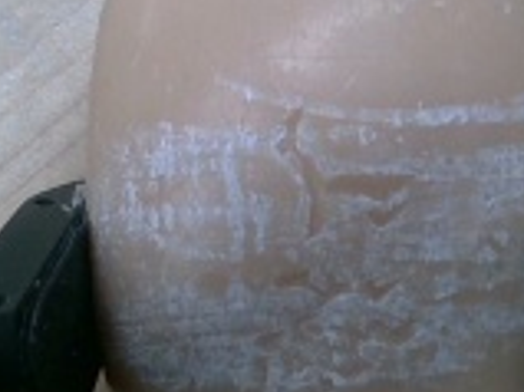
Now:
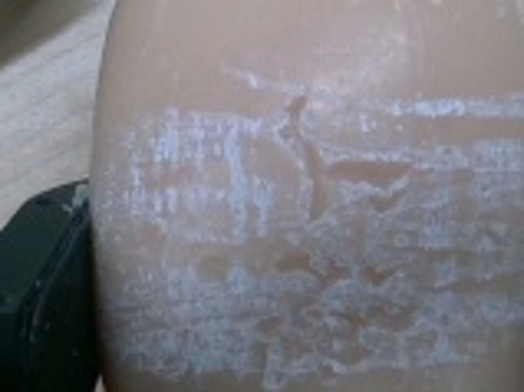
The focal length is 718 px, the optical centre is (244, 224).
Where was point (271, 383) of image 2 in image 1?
moved
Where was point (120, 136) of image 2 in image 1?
moved
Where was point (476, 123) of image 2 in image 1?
moved
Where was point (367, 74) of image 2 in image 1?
moved
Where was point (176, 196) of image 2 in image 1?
moved
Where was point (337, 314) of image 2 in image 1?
moved
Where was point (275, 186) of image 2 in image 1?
moved
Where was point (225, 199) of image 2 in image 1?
moved
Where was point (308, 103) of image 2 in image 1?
moved
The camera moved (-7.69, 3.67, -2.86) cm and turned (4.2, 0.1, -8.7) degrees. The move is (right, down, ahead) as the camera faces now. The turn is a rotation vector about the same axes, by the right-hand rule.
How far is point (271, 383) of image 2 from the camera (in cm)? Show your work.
Same point in image 1: it moved, so can't triangulate
Depth by eye ≈ 7.2 cm
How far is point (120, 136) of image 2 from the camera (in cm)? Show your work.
Same point in image 1: it moved, so can't triangulate
Depth by eye ≈ 7.2 cm
